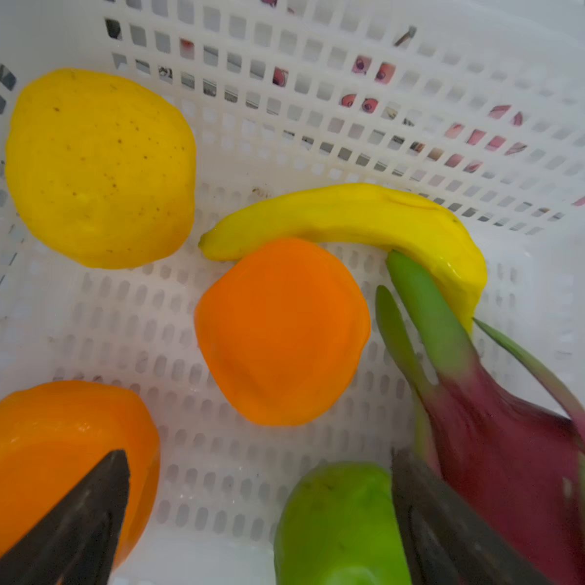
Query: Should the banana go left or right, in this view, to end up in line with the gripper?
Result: left
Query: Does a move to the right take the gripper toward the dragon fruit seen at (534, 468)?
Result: Yes.
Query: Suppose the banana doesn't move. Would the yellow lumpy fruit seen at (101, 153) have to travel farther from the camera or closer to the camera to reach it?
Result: farther
